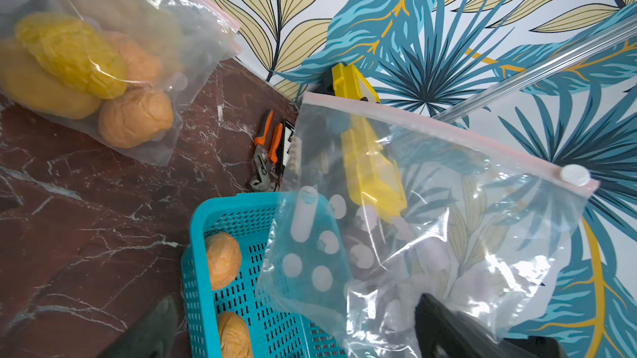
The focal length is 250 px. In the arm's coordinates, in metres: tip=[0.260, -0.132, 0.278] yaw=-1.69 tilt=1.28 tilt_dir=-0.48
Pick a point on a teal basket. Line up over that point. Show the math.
Teal basket: at (290, 344)
Going straight down, the gripper lands at: (83, 337)
Gap right in the picture ≈ 0.280 m
Gap up in the picture ≈ 0.002 m
Picture right, in the arm's axes = (cos(yaw), sin(yaw)) = (cos(-1.69), sin(-1.69)) = (-0.119, -0.993)
Picture up, in the arm's axes = (-sin(yaw), cos(yaw)) = (0.993, -0.119)
Move = gap right × picture right + gap up × picture up = 0.280 × (-0.119, -0.993) + 0.002 × (0.993, -0.119) = (-0.031, -0.278) m
Goal = tip + move = (0.260, -0.132) + (-0.031, -0.278) = (0.229, -0.410) m
Length of the move = √((-0.031)² + (-0.278)²) = 0.280 m
Lined up before moving (within 0.02 m)? 0.280 ≥ 0.02, so no
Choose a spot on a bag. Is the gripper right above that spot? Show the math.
Bag: at (76, 29)
Going straight down, the gripper lands at: (83, 337)
Gap right in the picture ≈ -0.126 m
Gap up in the picture ≈ 0.214 m
Picture right, in the arm's axes = (cos(yaw), sin(yaw)) = (cos(-1.69), sin(-1.69)) = (-0.119, -0.993)
Picture up, in the arm's axes = (-sin(yaw), cos(yaw)) = (0.993, -0.119)
Move = gap right × picture right + gap up × picture up = -0.126 × (-0.119, -0.993) + 0.214 × (0.993, -0.119) = (0.227, 0.100) m
Goal = tip + move = (0.260, -0.132) + (0.227, 0.100) = (0.487, -0.032) m
Length of the move = √(0.227² + 0.100²) = 0.248 m
Lined up (within 0.02 m)? 0.248 ≥ 0.02, so no
